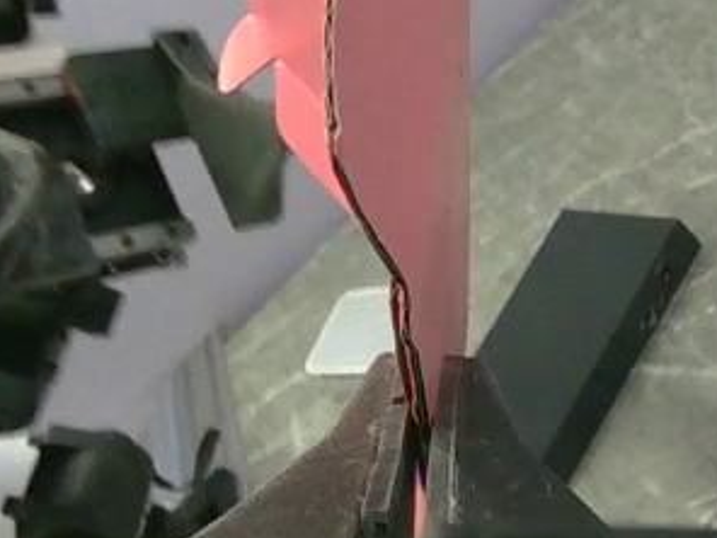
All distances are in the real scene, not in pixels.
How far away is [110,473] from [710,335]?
36.7 cm

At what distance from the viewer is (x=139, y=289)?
94.3cm

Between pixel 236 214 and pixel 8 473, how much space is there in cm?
28.6

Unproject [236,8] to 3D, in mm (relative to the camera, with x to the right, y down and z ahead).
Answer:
(-94, -206, 843)

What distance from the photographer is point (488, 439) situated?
0.107 meters

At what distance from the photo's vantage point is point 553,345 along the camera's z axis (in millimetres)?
580

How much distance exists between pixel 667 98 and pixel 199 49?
13.62 inches

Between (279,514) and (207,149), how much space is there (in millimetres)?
372

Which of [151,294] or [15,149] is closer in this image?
[15,149]

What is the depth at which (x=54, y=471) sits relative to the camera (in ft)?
2.135

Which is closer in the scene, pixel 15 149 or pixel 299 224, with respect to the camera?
pixel 15 149

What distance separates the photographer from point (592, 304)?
1.887 feet

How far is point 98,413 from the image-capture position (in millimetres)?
993

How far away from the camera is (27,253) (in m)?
0.399

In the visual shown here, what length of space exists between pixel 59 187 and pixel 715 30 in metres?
0.462

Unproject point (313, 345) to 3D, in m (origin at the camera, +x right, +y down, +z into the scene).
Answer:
(-0.032, 0.059, 0.838)

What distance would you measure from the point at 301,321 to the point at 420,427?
76.5 centimetres

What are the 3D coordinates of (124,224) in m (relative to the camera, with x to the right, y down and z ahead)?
(-0.095, -0.019, 0.450)

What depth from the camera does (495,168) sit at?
0.790 metres

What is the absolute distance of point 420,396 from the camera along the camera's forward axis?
12.2 cm
